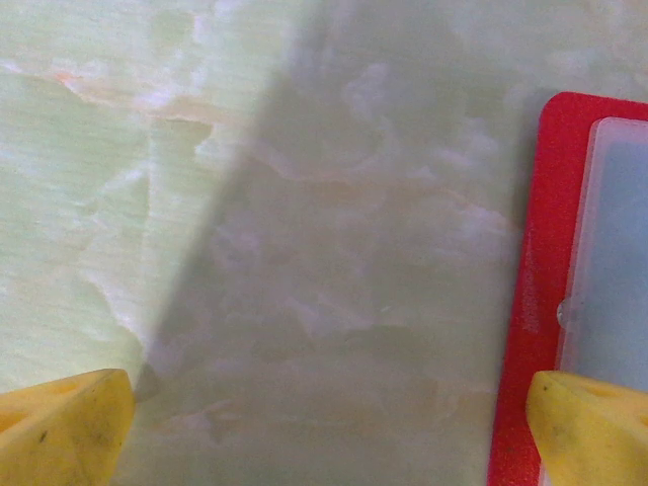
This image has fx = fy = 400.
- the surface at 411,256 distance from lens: 3.9 inches
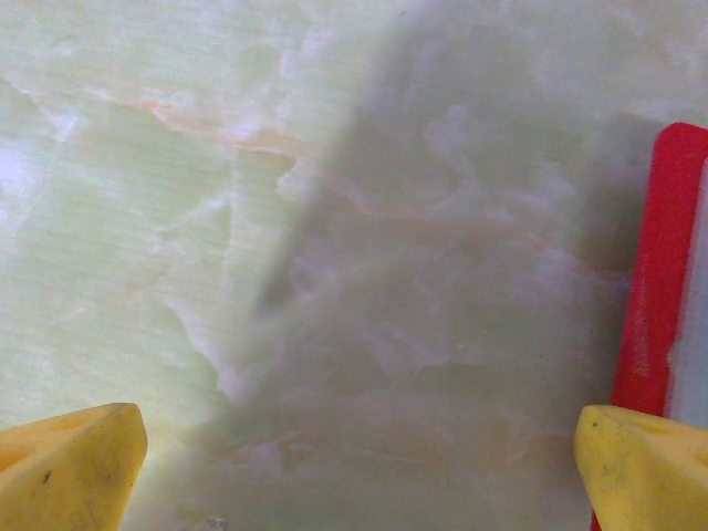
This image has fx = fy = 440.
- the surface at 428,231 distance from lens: 4.4 inches
